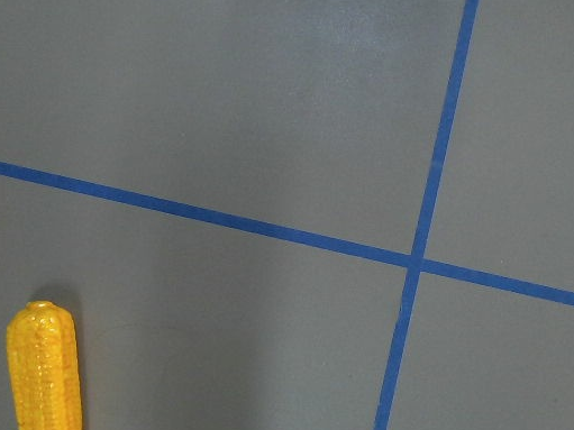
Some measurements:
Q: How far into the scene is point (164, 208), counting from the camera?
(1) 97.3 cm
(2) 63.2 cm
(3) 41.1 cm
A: 3
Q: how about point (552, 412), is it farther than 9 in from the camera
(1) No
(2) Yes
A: 2
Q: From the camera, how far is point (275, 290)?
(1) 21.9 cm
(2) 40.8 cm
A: 2
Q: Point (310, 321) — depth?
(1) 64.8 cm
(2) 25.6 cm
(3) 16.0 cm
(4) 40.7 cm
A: 4
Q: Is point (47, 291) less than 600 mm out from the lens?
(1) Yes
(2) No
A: 1
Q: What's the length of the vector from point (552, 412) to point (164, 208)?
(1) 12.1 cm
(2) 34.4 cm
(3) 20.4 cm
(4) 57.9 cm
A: 2
